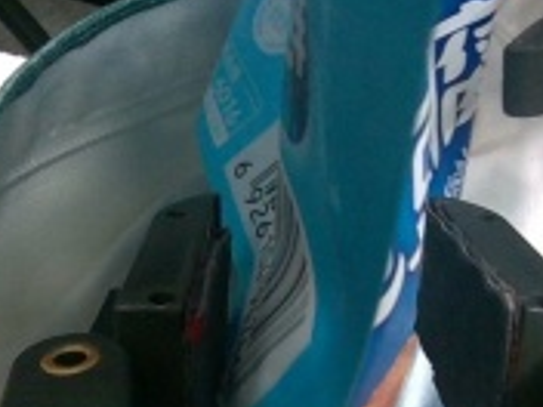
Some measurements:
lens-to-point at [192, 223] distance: 9.5 cm
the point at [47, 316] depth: 14.0 cm
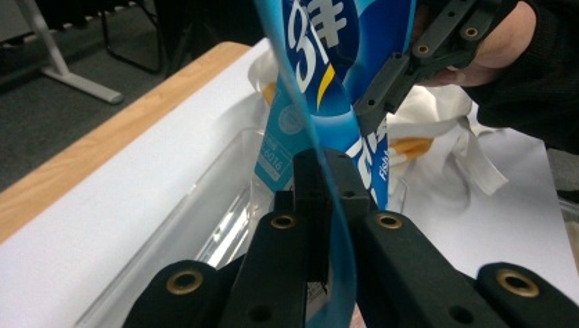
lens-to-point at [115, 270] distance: 26.0 cm
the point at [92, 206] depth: 30.3 cm
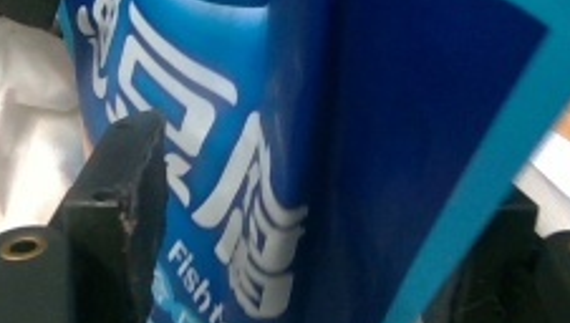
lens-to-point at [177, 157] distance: 10.4 cm
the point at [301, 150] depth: 8.8 cm
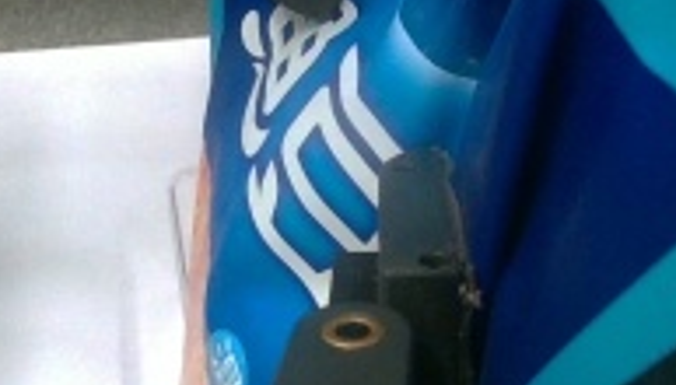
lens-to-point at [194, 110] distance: 48.5 cm
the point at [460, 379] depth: 8.1 cm
